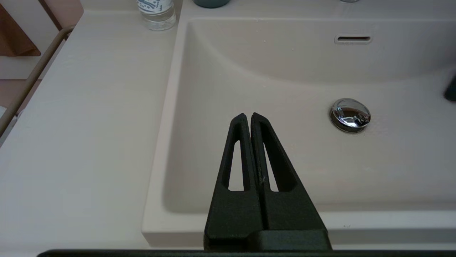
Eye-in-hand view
[request] Range to the chrome round drain plug at (349, 113) (inches)? Return JSON.
[reply] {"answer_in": 17.1}
[request] How far should the jaws open to grab the chrome round drain plug at (349, 113) (inches)? Return JSON.
[reply] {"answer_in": 2.7}
[request] please estimate depth for the sink basin at (273, 63)
In inches, please. Return JSON.
[reply] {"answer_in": 17.9}
